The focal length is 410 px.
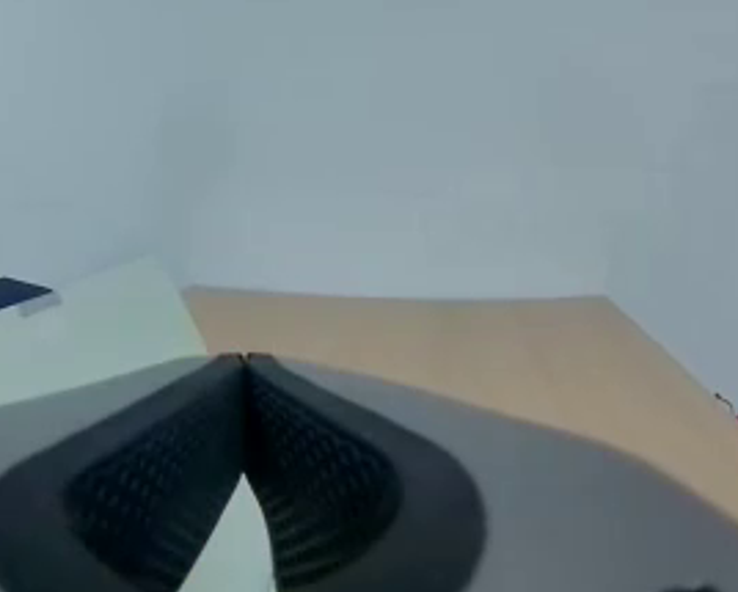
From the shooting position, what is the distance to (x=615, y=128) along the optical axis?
2.661 feet

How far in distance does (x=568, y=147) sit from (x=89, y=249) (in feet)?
4.297

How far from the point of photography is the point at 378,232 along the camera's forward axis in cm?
94.5

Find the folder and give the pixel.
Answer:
[17,345]

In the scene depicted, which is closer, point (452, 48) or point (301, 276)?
point (452, 48)

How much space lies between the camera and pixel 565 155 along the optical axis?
84.3 centimetres

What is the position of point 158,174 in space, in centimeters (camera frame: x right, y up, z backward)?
(-55.7, 30.3, -98.1)

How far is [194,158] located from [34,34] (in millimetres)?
820

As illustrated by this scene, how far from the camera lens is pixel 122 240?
3.483 feet

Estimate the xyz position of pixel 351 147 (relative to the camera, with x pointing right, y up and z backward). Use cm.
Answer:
(-3.1, 32.5, -89.2)

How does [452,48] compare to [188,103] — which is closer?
[452,48]

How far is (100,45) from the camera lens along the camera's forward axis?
2.893 ft

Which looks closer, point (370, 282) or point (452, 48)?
point (452, 48)

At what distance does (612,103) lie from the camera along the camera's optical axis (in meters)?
0.796

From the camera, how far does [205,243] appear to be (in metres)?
1.019

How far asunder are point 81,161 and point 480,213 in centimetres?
112.3

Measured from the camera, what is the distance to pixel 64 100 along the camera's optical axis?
3.130ft

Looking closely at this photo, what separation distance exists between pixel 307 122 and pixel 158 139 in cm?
42.7
